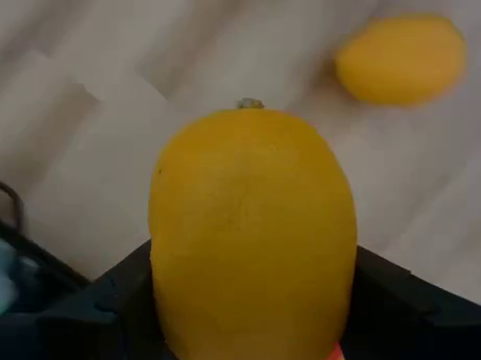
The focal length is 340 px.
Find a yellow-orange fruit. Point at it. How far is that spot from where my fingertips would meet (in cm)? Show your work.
Where the fingertips would meet: pixel (250, 250), depth ≈ 11.0 cm
Yellow-orange fruit: pixel (248, 235), depth ≈ 6.9 cm
Forward = object depth - fingertip depth = 6.9 - 11.0 = -4.1 cm
Right of the fingertips ≈ -0.4 cm
Down from the fingertips ≈ -1.0 cm
Distance = √(forward² + right² + down²) = √((-4.1)² + (-0.4)² + (-1.0)²) = 4.2 cm
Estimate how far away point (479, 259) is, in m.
0.290
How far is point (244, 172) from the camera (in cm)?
7.0
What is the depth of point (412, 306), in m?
0.062
